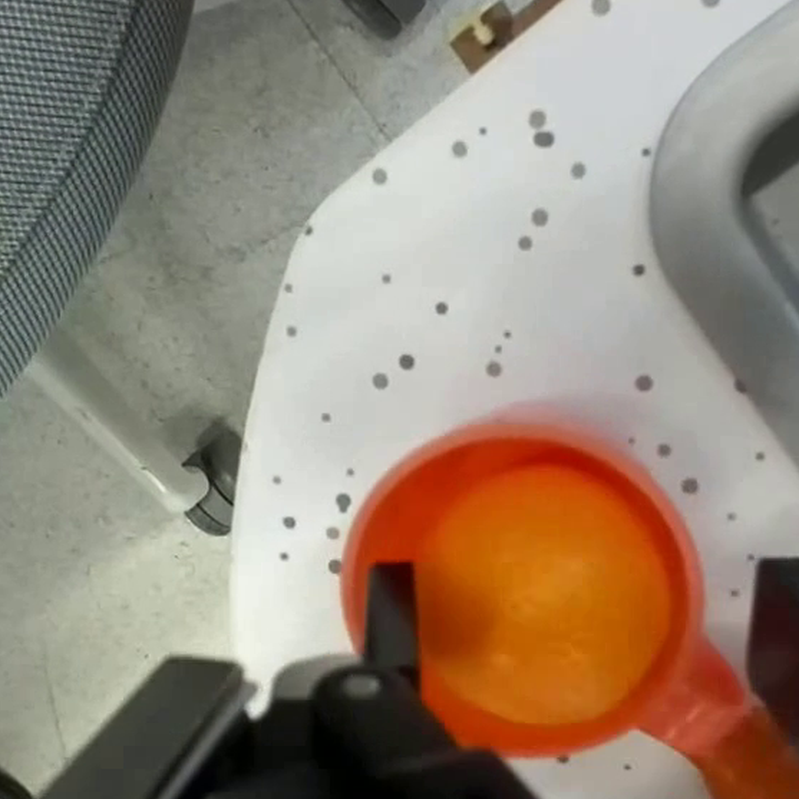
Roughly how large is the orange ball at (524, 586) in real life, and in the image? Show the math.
Actual span ≈ 4.4 cm
Endpoints: (430, 534), (655, 658)
Span in pixels = √((655 − 430)² + (658 − 534)²) = 257 px
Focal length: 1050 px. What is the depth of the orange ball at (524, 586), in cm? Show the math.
Depth = focal length × actual span / span in pixels = 1050 × 4.4 / 257 = 18.0 cm
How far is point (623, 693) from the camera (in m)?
0.181
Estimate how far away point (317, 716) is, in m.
0.119
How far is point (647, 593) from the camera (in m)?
0.177
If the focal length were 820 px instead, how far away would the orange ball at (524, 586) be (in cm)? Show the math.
Depth = focal length × actual span / span in pixels = 820 × 4.4 / 257 = 14.0 cm
